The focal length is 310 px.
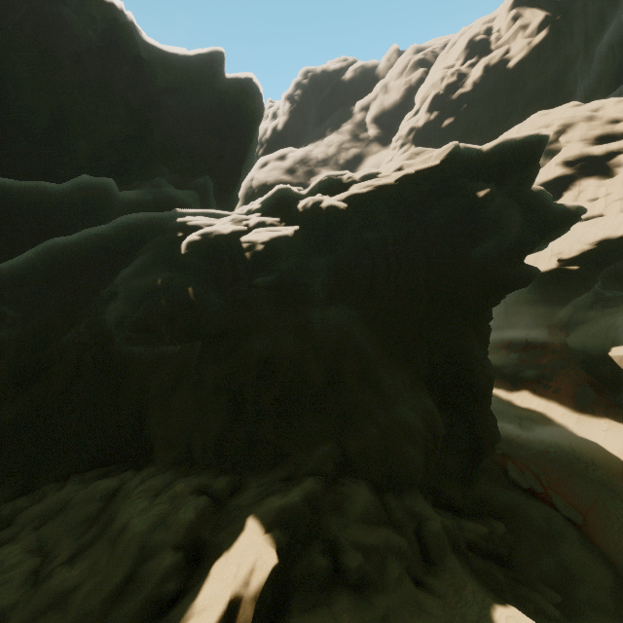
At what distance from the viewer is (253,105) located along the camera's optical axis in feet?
133

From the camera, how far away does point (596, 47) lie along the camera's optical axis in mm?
46250

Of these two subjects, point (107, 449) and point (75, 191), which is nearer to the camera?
point (107, 449)

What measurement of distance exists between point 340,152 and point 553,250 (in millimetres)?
63611

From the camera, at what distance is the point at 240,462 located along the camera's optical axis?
995 centimetres

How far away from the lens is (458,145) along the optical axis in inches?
567

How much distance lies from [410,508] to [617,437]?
1941 cm

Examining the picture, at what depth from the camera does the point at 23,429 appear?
38.3ft

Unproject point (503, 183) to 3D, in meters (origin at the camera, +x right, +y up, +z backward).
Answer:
(8.95, 5.96, -14.50)

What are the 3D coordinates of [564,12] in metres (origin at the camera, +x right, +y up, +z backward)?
(34.06, 40.36, -42.00)

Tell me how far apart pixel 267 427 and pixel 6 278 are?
38.2 ft

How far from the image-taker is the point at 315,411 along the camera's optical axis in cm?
1108

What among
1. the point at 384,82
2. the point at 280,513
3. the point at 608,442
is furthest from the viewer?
the point at 384,82

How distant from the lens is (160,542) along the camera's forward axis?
24.5 ft

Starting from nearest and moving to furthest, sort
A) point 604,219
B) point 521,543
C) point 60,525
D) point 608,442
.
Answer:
1. point 60,525
2. point 521,543
3. point 608,442
4. point 604,219

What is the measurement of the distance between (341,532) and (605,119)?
138 feet

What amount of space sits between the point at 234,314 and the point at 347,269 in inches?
262

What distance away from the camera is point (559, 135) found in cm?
3181

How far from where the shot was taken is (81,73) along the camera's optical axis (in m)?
27.2

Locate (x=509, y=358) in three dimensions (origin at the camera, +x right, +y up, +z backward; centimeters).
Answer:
(1919, -457, -3017)

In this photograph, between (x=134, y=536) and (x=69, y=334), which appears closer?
(x=134, y=536)

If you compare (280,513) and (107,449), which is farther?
(107,449)

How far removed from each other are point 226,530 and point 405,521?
16.2 ft
